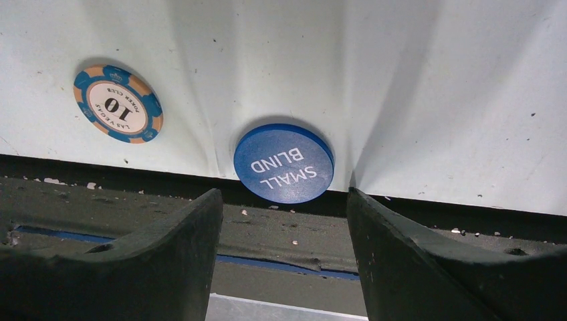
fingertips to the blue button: 0.021 meters
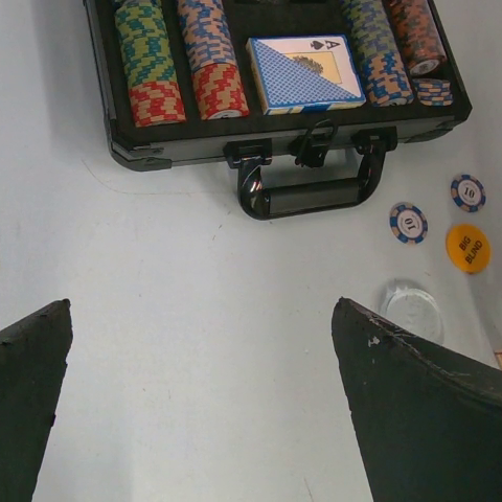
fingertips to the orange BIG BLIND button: 0.391 meters
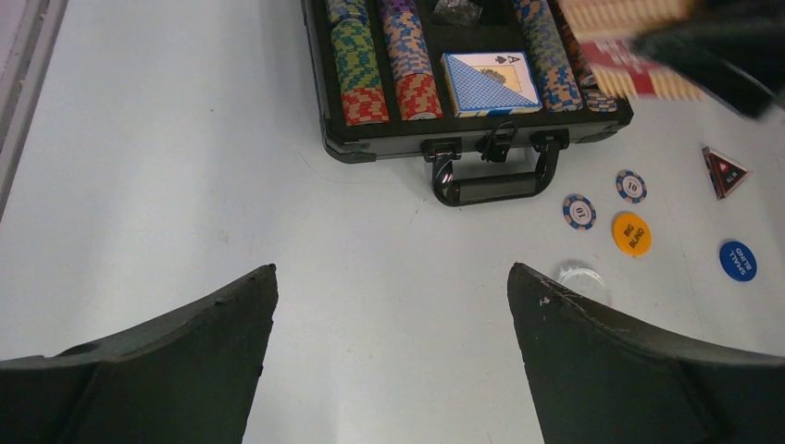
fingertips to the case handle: 0.254 meters
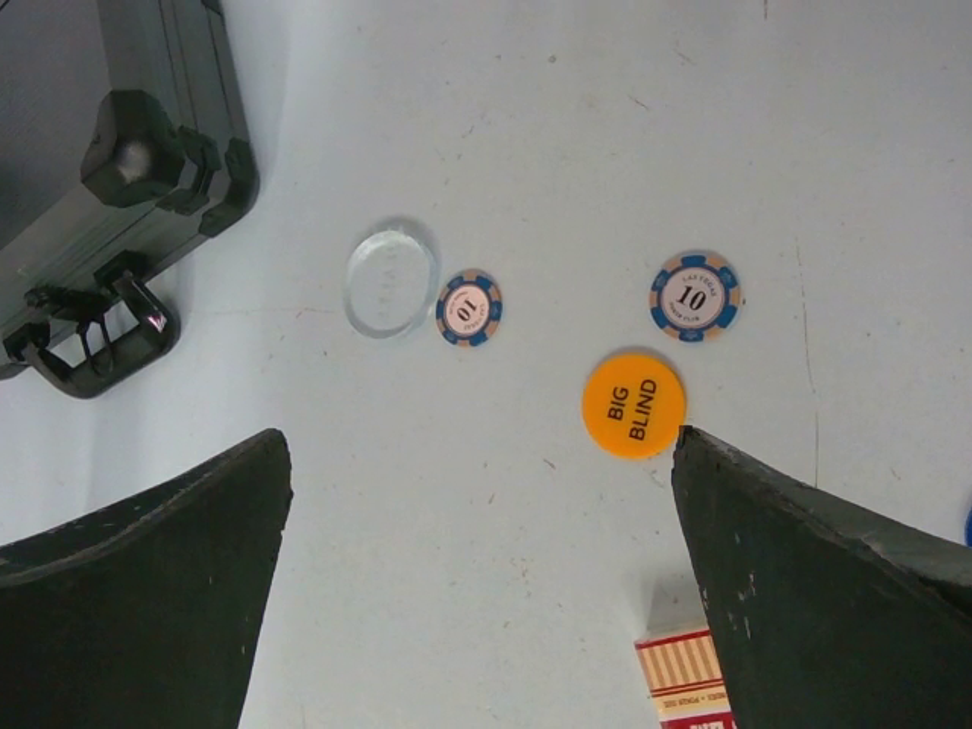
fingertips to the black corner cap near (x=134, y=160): 0.325 meters
